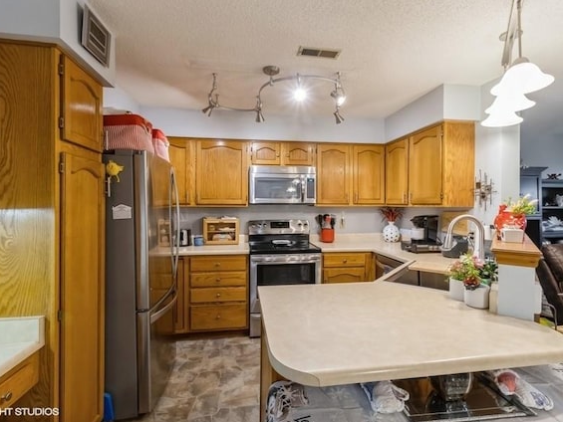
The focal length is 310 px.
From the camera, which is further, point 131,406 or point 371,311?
point 131,406

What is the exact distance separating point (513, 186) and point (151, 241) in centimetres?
285

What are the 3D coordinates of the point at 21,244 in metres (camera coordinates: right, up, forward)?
(-1.13, -0.15, 1.39)

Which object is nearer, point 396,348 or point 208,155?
point 396,348

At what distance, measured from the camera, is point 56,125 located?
141 centimetres

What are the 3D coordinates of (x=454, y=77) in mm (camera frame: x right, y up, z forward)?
(1425, 1100, 2490)

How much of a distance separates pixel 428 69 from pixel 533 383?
7.18 feet

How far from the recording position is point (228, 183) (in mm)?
3482

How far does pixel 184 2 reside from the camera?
164 cm

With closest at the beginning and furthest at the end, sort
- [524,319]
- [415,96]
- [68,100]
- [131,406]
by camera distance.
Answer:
1. [524,319]
2. [68,100]
3. [131,406]
4. [415,96]

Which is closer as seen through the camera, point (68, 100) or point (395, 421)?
point (395, 421)

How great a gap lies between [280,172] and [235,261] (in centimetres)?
111

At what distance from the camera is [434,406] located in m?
0.95

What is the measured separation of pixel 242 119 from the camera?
3.50m

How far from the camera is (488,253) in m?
2.34

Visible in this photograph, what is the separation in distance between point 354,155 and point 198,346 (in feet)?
8.80

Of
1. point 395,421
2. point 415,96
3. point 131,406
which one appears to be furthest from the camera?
point 415,96

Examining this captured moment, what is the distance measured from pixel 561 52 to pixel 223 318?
3.47 meters

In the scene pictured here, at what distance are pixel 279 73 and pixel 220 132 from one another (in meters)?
1.23

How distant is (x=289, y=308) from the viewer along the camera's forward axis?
1.27 meters

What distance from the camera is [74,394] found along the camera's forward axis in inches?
60.7

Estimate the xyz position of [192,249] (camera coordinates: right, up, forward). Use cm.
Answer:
(-91, -39, 321)

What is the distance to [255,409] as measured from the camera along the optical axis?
2.05 m
